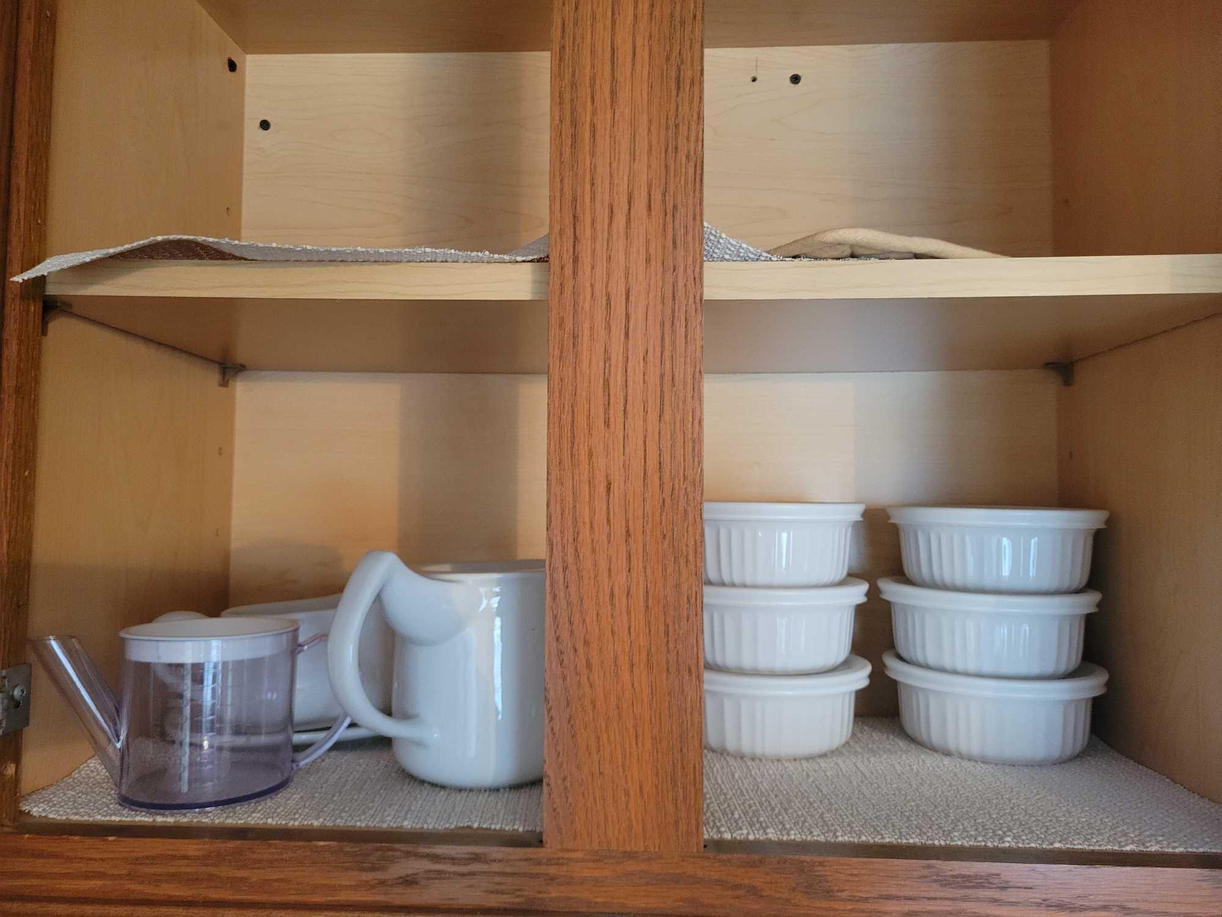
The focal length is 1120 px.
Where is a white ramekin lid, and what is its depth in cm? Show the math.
Pixel: (999, 686)
Endpoints: (887, 673), (1104, 688)
Apparent size = sqrt((1104 - 887)^2 + (688 - 673)^2) = 218 px
Actual size: about 12.9 cm
Distance = focal length * actual size / apparent size = 1120 * 12.9 / 218 = 66.3 cm
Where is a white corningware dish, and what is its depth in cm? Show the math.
Pixel: (997, 711)
Endpoints: (899, 704), (1087, 719)
Apparent size = sqrt((1087 - 899)^2 + (719 - 704)^2) = 189 px
Actual size: about 11.2 cm
Distance = focal length * actual size / apparent size = 1120 * 11.2 / 189 = 66.4 cm
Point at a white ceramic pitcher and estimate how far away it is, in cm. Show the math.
Pixel: (450, 666)
Endpoints: (388, 551), (508, 784)
Apparent size = sqrt((508 - 388)^2 + (784 - 551)^2) = 262 px
Actual size: about 13.9 cm
Distance = focal length * actual size / apparent size = 1120 * 13.9 / 262 = 59.4 cm
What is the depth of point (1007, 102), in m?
0.797
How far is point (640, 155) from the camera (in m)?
0.537
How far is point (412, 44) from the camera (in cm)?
79.9
